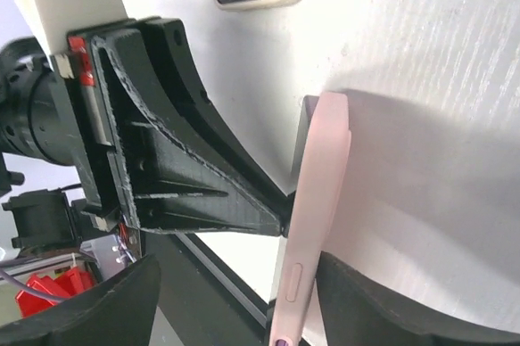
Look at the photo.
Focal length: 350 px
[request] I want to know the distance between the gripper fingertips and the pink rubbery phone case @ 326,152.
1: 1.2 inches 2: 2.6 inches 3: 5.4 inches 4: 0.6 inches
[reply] 2
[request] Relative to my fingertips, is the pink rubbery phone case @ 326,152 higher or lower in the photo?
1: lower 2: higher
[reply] 2
